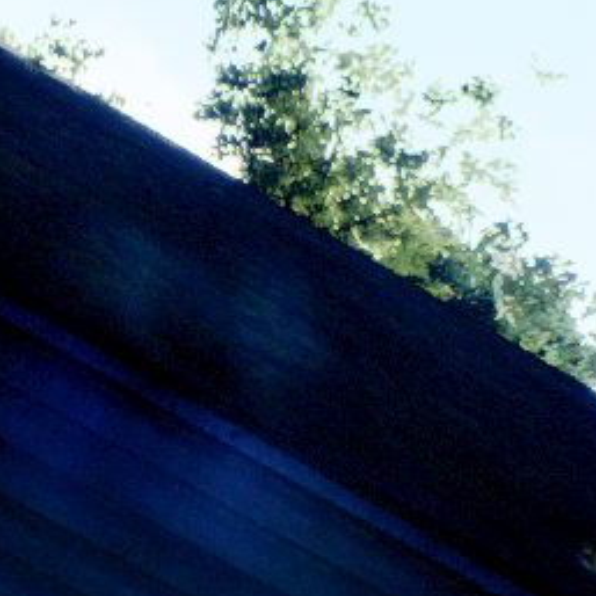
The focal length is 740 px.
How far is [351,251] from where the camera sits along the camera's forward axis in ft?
29.1

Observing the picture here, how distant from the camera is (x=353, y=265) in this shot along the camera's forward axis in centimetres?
766

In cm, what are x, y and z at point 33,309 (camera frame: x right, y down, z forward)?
(-82, 4, 221)

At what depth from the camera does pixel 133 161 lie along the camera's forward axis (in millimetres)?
5713

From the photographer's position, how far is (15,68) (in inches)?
272

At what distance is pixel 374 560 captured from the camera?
12.0 ft

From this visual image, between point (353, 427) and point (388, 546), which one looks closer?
point (353, 427)

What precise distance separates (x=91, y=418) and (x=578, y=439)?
3619mm

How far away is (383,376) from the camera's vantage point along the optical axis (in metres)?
3.79

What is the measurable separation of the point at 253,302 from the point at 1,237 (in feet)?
4.89

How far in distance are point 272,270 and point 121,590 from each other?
2209 millimetres

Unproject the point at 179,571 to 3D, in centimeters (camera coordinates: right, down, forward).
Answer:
(-58, 134, 345)

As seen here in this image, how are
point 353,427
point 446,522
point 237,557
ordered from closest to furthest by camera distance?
point 446,522 < point 353,427 < point 237,557

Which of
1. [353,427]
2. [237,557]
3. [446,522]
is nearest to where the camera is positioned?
[446,522]

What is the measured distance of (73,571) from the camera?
3338 millimetres

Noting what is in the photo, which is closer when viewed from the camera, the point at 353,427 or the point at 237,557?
the point at 353,427

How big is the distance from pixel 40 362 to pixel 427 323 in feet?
13.4

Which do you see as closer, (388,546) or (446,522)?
(446,522)

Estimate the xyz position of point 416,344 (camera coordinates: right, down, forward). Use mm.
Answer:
(776, 345, 5313)

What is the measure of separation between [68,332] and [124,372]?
0.70ft

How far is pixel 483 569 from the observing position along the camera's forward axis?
2489mm

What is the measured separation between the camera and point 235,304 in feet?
11.1

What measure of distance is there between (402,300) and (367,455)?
189 inches
